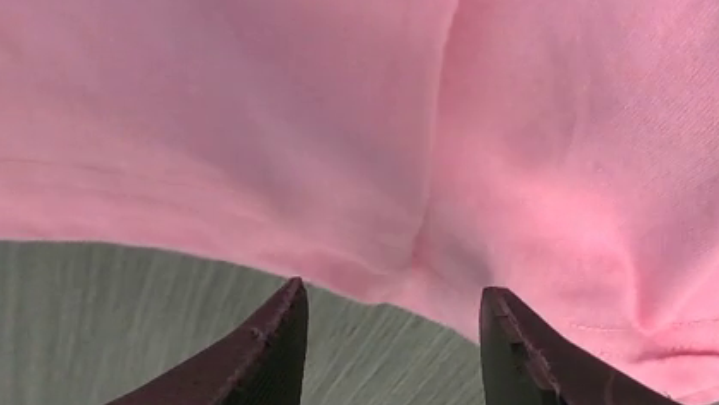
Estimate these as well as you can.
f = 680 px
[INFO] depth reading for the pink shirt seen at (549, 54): 14 cm
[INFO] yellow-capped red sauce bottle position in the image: no yellow-capped red sauce bottle in this image
